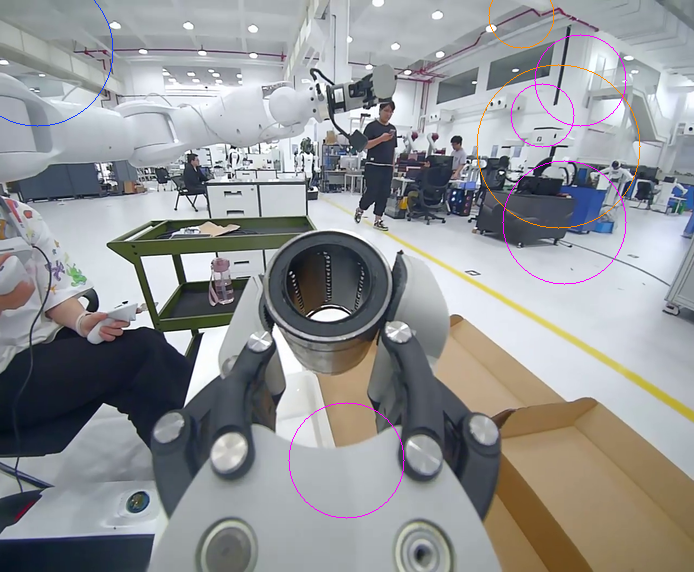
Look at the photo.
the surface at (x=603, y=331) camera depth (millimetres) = 1632
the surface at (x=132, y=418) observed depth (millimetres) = 642
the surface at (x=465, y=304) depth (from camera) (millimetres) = 1929
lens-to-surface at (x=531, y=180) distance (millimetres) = 3083
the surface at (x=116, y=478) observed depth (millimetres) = 842
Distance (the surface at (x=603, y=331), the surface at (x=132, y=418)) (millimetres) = 2535
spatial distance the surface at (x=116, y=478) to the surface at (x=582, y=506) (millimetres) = 1310
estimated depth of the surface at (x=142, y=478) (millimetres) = 852
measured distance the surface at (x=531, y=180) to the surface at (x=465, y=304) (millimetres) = 2295
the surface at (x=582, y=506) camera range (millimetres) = 280
